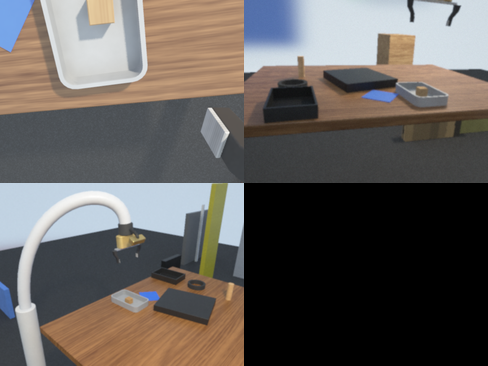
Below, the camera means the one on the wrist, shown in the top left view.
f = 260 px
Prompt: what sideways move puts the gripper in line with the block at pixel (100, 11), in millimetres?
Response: right 14

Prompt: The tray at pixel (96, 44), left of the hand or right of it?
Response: right

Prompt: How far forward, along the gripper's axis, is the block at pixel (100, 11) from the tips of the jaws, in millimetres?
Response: 196

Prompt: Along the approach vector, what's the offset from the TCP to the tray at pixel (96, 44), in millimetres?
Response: 223

